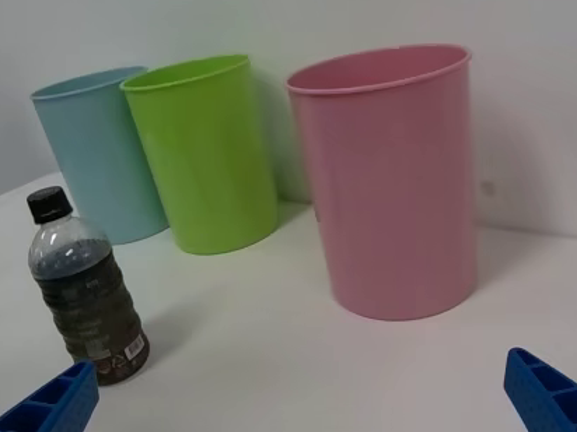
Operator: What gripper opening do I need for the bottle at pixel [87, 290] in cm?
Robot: approximately 6.6 centimetres
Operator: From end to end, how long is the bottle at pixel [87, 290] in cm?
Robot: approximately 18.7 centimetres
